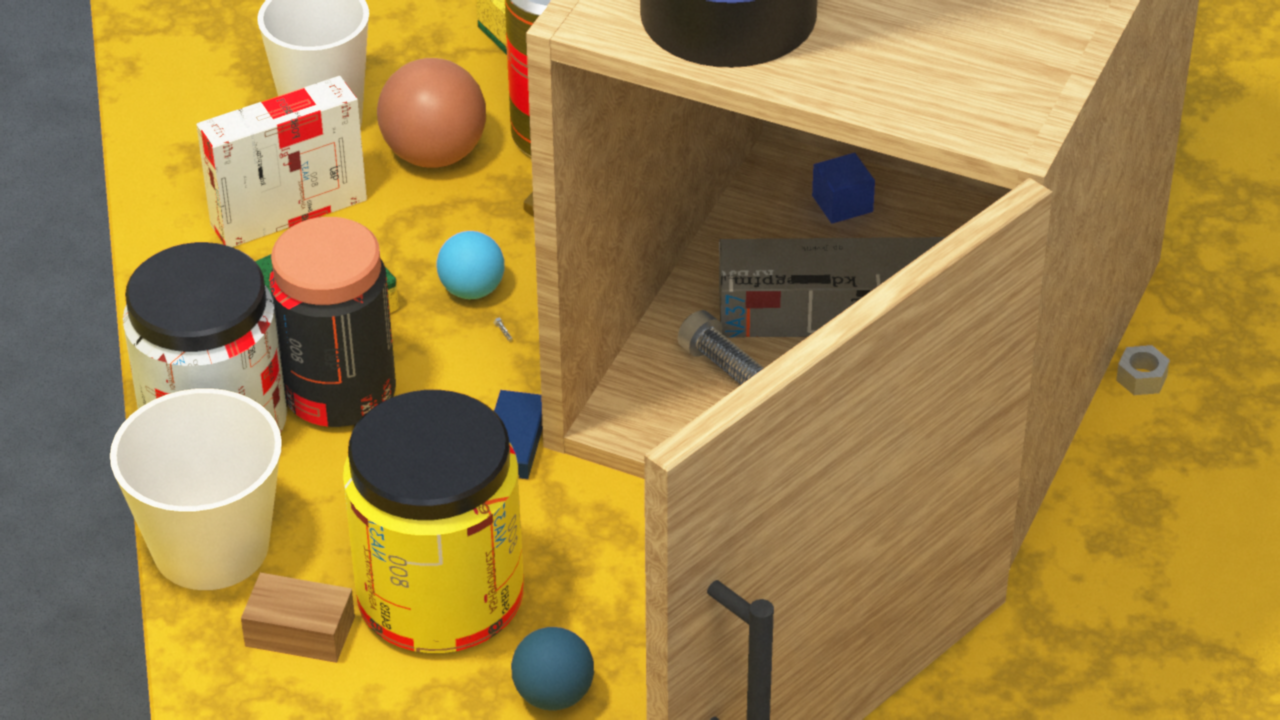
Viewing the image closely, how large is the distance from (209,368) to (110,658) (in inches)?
48.16

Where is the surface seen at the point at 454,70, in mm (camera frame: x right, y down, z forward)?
(-112, -175, 1863)

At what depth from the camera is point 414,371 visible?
176.7cm

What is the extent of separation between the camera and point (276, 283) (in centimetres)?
168.3

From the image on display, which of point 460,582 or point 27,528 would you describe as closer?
point 460,582

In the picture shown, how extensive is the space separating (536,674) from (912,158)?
328mm

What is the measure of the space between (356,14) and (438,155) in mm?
105

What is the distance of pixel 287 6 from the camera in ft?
6.202

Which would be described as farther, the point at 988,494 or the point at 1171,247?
the point at 1171,247

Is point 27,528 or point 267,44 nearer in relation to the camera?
point 267,44

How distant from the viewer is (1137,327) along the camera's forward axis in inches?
70.42

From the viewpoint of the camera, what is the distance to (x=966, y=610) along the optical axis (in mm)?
1604

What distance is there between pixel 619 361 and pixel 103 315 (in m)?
1.491

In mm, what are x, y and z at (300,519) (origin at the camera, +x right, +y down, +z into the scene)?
(-186, 87, 1685)

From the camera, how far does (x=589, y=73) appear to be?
1.581 m

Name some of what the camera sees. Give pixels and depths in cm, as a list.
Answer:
- jar (332, 320): 167.0 cm
- cup (316, 43): 191.4 cm

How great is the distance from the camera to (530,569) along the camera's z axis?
5.438 feet

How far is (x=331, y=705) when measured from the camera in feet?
5.221
